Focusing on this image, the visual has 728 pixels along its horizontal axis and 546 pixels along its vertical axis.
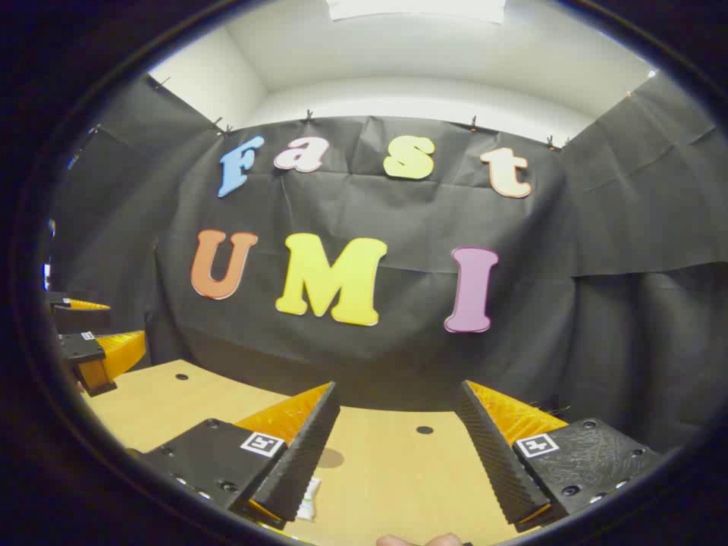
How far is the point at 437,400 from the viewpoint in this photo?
707mm

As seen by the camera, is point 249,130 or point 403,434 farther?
point 249,130

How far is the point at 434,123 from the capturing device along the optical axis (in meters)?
0.882

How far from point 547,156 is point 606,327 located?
33.11 inches

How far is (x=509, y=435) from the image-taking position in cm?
6.4

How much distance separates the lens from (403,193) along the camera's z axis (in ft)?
2.750

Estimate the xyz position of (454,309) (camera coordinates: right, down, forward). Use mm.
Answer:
(276, 128, 698)

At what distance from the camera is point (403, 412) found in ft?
2.353

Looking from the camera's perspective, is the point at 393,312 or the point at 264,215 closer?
the point at 393,312

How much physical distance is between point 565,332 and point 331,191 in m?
1.028

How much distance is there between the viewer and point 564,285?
0.609m

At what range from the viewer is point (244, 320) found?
81.8 centimetres

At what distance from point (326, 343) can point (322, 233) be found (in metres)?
0.428

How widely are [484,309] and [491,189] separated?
1.685ft

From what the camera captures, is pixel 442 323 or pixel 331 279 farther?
pixel 331 279

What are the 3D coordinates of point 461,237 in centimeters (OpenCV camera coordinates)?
(32.1, -13.7, 75.4)

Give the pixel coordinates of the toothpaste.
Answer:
[308, 499]

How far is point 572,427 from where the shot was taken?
4.7 centimetres
